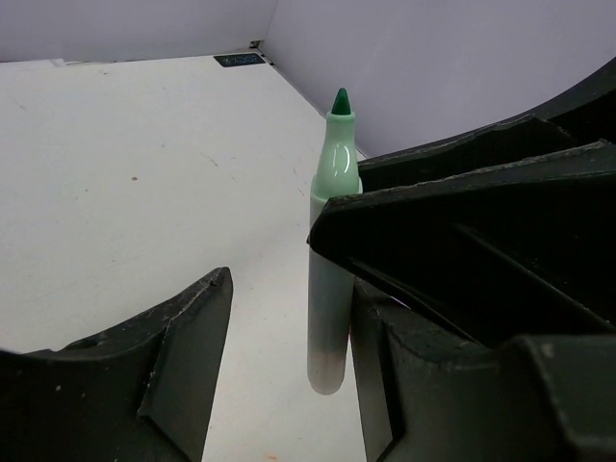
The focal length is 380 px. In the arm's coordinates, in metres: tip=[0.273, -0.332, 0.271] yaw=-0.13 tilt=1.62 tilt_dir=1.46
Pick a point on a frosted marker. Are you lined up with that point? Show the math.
Frosted marker: at (337, 178)
Spot straight below the gripper: (176, 435)
Error right in the image ≈ -0.010 m (measured in the arm's xy plane; from this camera angle, the point appears right of the landing spot)
Error up in the image ≈ -0.011 m (measured in the arm's xy plane; from this camera angle, the point appears above the landing spot)
Image right, in the arm's axes = (cos(yaw), sin(yaw)) = (cos(-0.13), sin(-0.13)) = (0.992, -0.130)
Image up, in the arm's axes = (-sin(yaw), cos(yaw)) = (0.130, 0.992)
Move = error right × image right + error up × image up = -0.010 × (0.992, -0.130) + (-0.011) × (0.130, 0.992) = (-0.011, -0.010) m
Goal = tip + move = (0.273, -0.332) + (-0.011, -0.010) = (0.262, -0.342) m
Distance to move = √((-0.011)² + (-0.010)²) = 0.015 m
Lined up (within 0.02 m)? 0.015 < 0.02, so yes
